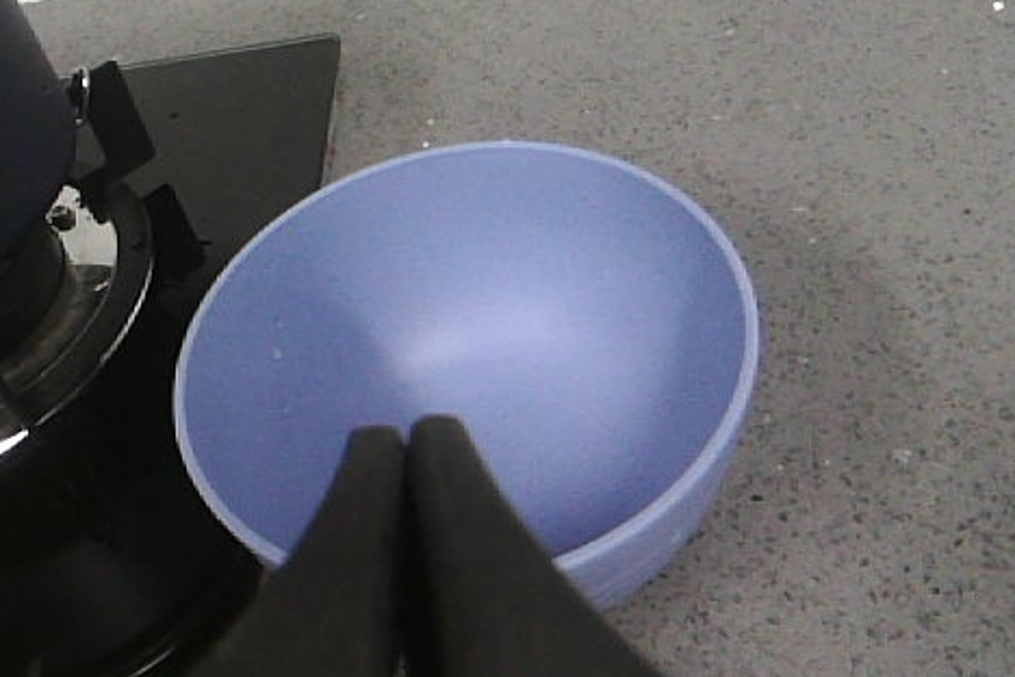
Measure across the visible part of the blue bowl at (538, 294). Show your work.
Actual span ≈ 14.7 cm
Edges: (193, 325), (748, 398)
Span in the image = √((748 - 193)² + (398 - 325)²) = 560 px
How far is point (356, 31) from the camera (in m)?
0.540
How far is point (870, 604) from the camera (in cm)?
27.2
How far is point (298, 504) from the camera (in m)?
0.290
